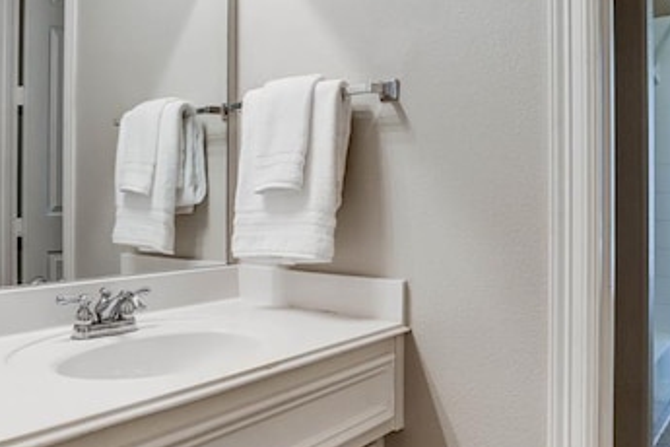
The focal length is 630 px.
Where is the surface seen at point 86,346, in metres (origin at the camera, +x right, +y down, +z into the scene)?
(-0.48, 0.24, 1.20)

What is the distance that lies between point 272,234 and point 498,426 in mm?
636

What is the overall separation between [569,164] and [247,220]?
28.7 inches

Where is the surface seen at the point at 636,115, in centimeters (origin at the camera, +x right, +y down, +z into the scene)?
(85, -31, 187)

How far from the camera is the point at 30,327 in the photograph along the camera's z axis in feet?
4.16

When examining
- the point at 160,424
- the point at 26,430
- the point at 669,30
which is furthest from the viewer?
the point at 669,30

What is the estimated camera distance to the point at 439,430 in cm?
141

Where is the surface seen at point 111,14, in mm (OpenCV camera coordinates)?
(-540, -503, 1466)

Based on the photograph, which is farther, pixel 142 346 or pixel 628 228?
pixel 628 228

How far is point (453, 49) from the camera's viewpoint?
137 centimetres

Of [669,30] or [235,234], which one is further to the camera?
[669,30]

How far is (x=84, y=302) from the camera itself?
4.19ft

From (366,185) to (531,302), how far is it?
0.45 m

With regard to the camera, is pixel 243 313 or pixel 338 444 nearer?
pixel 338 444

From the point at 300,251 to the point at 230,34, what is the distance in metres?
0.70

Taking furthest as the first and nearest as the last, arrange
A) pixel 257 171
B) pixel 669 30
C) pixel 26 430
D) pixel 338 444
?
pixel 669 30 > pixel 257 171 > pixel 338 444 > pixel 26 430

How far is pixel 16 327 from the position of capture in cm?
124

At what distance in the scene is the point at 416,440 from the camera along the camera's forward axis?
1439mm

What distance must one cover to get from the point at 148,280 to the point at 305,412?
584 millimetres

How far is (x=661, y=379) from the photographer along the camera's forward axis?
9.32 ft

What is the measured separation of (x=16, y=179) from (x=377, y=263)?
0.82m

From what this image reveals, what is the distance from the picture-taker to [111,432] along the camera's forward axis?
818 millimetres

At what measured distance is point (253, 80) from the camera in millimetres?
1722
